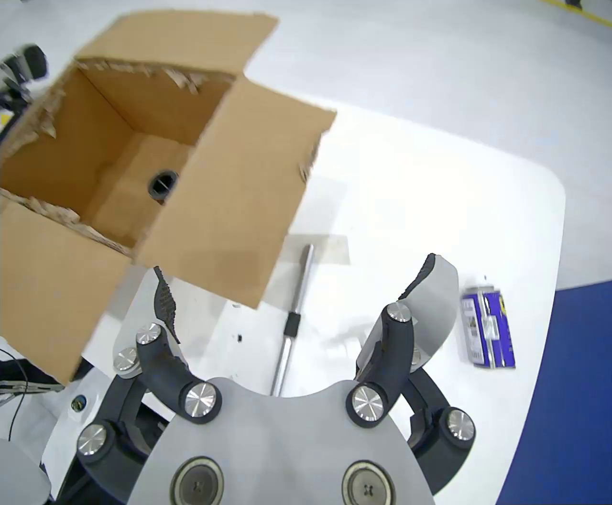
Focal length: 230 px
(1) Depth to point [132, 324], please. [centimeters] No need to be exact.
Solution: 9 cm
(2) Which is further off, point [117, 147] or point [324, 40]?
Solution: point [324, 40]
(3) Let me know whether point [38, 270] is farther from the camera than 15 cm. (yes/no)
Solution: yes
